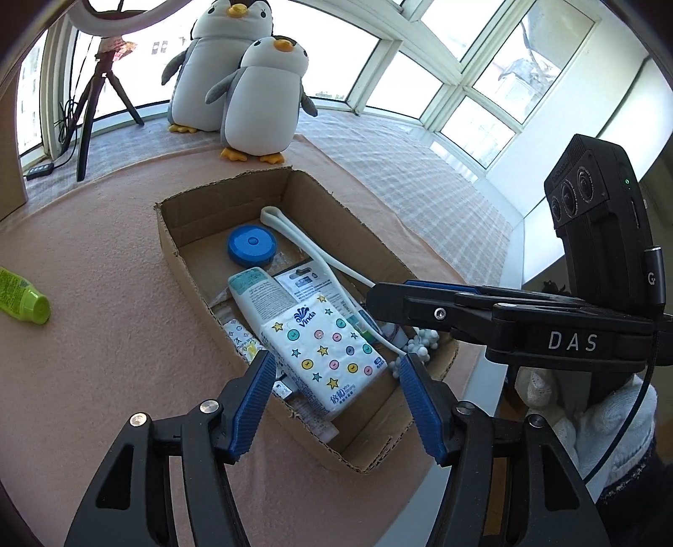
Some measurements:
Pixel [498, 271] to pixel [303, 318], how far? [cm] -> 52.3cm.
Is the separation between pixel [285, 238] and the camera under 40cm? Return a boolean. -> True
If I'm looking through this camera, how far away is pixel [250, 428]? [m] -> 0.080m.
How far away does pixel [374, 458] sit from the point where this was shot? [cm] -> 13.5cm.
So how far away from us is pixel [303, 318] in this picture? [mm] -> 168mm.
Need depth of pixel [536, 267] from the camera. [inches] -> 22.8in.
